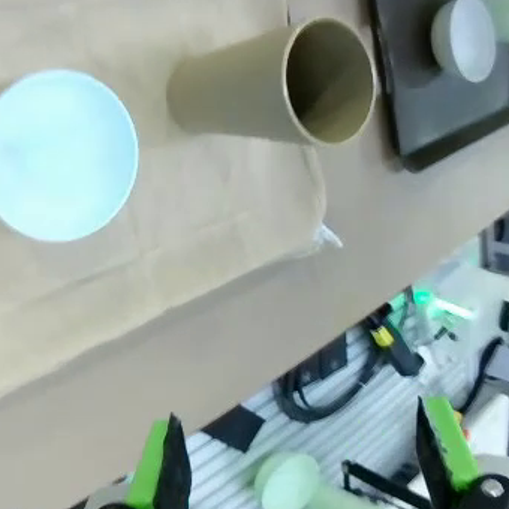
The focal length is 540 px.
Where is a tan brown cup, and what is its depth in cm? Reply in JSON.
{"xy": [313, 78], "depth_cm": 40.3}
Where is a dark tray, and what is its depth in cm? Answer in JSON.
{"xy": [440, 114], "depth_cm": 70.3}
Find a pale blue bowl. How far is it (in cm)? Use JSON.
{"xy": [57, 148], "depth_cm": 36.0}
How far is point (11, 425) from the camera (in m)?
0.389
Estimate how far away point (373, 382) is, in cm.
95.3
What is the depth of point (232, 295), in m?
0.524
